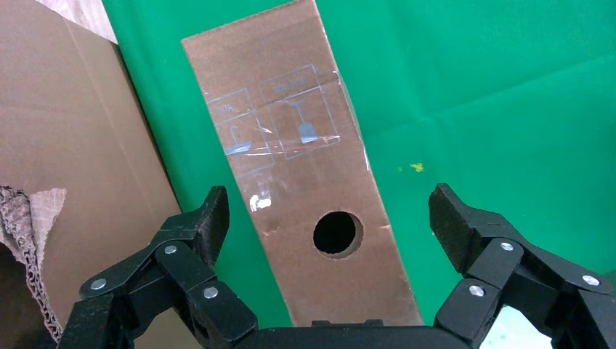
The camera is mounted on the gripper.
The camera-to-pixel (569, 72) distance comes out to 14.1 in.
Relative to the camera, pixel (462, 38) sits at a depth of 13.5 in.
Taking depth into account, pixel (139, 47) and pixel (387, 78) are 10.4 in apart.
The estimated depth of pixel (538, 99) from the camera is 14.3 in.
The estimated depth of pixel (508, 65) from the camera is 13.8 in.
